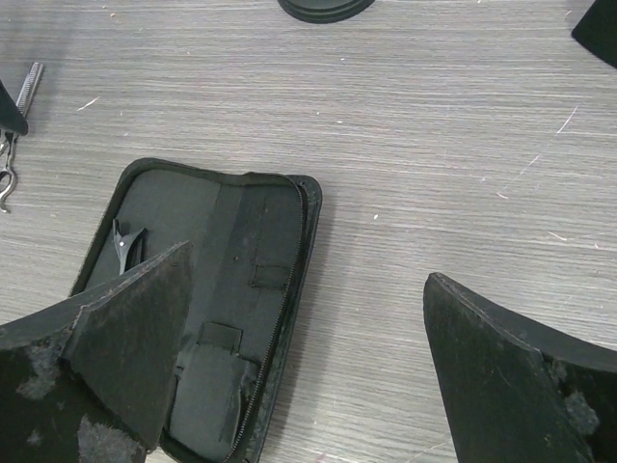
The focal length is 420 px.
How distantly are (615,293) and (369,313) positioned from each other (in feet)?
0.55

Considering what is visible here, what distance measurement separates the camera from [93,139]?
1.319ft

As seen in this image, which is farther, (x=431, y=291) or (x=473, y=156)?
(x=473, y=156)

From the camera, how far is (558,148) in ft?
1.04

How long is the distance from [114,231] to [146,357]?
0.25 metres

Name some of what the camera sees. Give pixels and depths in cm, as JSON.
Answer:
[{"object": "black hair clip", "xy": [124, 246], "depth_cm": 33.0}, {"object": "open black case", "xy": [218, 289], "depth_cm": 32.2}]

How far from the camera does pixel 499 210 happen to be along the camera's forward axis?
0.31 meters

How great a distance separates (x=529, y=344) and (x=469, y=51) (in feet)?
1.11

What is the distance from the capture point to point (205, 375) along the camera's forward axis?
0.982ft

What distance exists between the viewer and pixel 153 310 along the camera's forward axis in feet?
0.38

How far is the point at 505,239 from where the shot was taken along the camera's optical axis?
0.30 meters

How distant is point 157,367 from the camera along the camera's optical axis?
0.390 ft

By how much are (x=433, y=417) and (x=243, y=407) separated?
0.418 feet

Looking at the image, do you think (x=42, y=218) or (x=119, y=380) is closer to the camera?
(x=119, y=380)

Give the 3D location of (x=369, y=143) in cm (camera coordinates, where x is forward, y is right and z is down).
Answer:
(34.7, 5.1, -7.3)

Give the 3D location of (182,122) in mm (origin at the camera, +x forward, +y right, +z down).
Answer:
(389, -117, -102)

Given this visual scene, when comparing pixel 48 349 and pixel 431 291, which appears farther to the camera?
pixel 431 291

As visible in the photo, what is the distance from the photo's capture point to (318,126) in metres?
0.36
